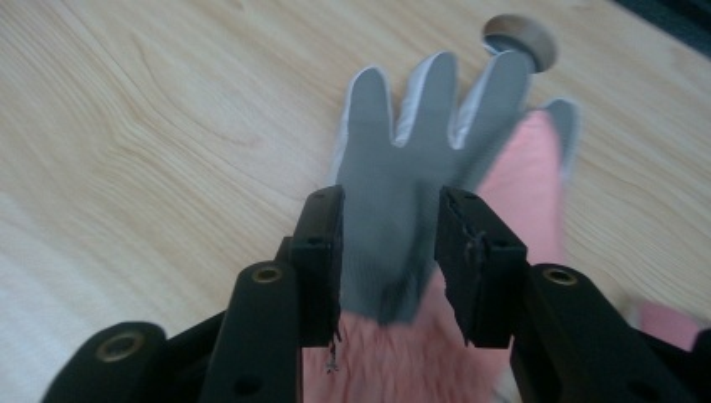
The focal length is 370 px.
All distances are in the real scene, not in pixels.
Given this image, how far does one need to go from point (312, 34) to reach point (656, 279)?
22.6cm

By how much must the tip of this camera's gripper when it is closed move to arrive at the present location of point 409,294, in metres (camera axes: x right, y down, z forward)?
(0.010, 0.026, 0.013)

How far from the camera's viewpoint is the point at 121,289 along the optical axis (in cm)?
15.2

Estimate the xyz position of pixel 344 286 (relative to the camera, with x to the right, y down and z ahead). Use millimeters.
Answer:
(-4, 30, 128)

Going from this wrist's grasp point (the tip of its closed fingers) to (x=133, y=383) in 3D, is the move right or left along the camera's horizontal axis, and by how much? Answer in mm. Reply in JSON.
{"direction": "left", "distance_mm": 38}

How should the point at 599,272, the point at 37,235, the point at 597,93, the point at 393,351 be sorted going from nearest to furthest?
1. the point at 393,351
2. the point at 37,235
3. the point at 599,272
4. the point at 597,93

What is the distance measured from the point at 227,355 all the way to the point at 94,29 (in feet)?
0.741

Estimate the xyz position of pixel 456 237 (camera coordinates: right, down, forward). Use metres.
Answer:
(0.025, 0.009, 0.088)

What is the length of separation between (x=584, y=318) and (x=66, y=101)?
0.752 feet

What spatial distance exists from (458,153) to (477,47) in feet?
0.338

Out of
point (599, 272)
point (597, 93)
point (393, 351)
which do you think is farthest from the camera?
point (597, 93)

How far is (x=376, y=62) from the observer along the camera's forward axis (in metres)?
0.213

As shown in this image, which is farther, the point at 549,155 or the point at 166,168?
the point at 166,168

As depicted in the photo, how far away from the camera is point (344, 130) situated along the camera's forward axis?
0.552 feet

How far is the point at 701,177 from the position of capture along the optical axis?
0.206 m

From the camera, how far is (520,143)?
138 millimetres

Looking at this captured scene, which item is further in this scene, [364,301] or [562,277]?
[364,301]

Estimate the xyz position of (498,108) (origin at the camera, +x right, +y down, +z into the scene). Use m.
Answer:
(0.069, -0.044, 0.173)

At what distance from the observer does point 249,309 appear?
61 millimetres

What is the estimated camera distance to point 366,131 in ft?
0.540

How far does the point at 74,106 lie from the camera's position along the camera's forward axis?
0.180 meters

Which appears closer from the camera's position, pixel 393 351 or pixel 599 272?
pixel 393 351

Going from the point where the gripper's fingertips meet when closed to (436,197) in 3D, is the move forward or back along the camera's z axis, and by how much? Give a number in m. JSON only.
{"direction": "forward", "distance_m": 0.035}

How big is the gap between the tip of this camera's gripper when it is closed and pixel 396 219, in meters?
0.029

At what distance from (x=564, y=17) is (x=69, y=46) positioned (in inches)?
11.90

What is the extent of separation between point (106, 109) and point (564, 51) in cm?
27.0

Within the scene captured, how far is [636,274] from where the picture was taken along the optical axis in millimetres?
180
